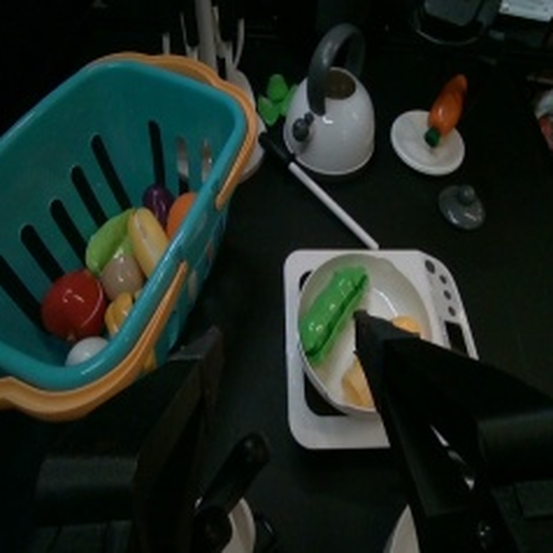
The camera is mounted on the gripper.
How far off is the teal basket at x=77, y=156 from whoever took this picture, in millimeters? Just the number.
349
